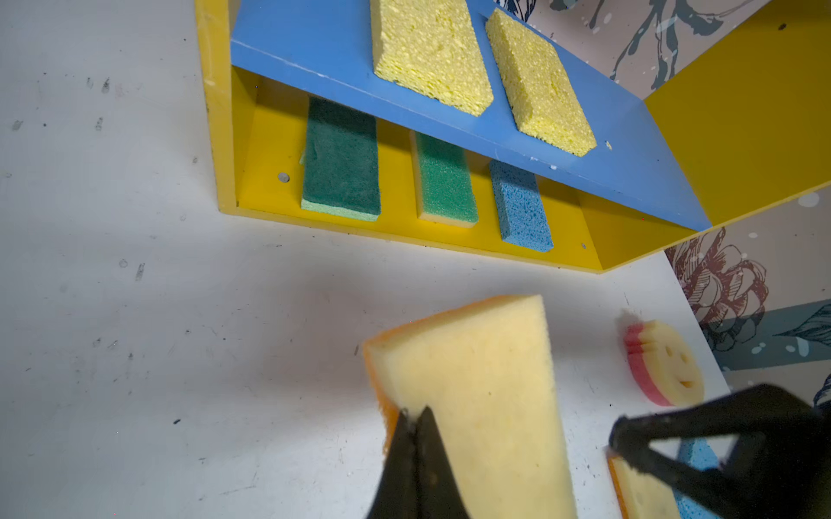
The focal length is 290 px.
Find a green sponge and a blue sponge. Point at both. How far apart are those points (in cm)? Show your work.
Green sponge: at (342, 191), depth ≈ 26.1 cm
Blue sponge: at (523, 222), depth ≈ 37.5 cm
Difference across the image ≈ 20.6 cm
Depth difference = 37.5 - 26.1 = 11.4 cm
Distance = √(difference across the image² + depth difference²) = √(20.6² + 11.4²) = 23.5 cm
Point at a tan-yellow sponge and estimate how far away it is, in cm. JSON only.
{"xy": [425, 47], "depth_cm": 17.1}
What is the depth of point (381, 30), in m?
0.16
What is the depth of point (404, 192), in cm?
32.1
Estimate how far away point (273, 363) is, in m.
0.21
